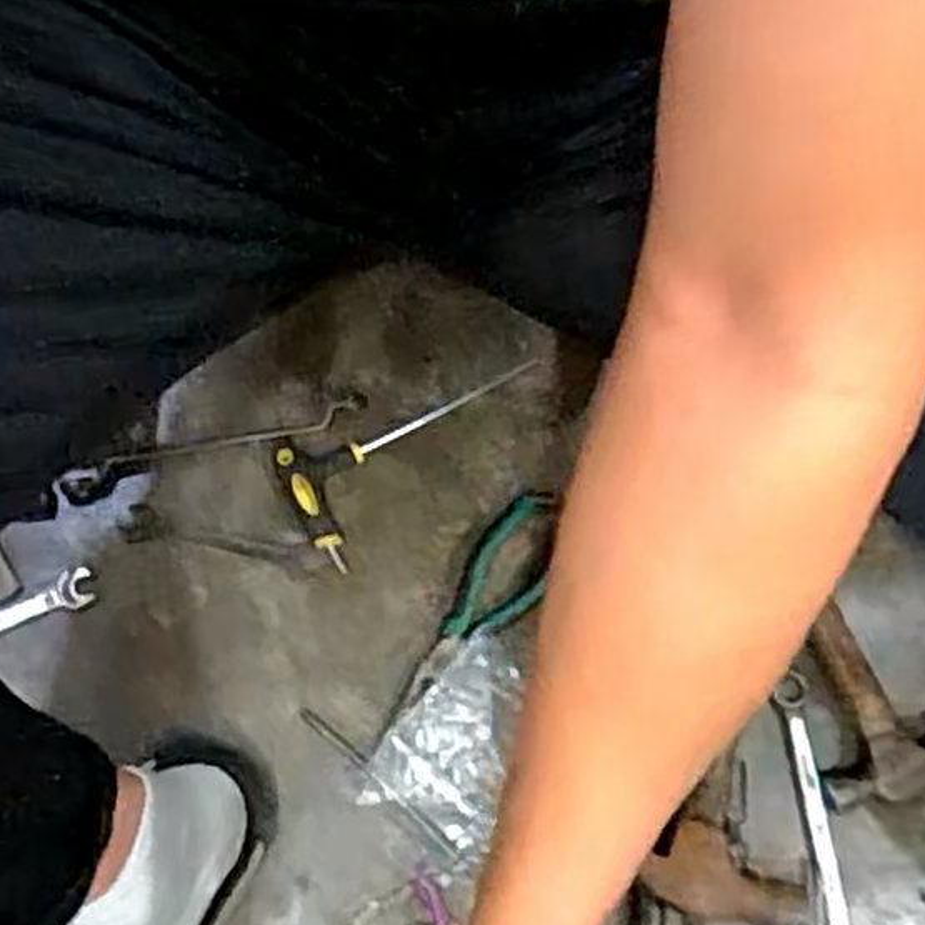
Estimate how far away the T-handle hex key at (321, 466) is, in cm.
80.2
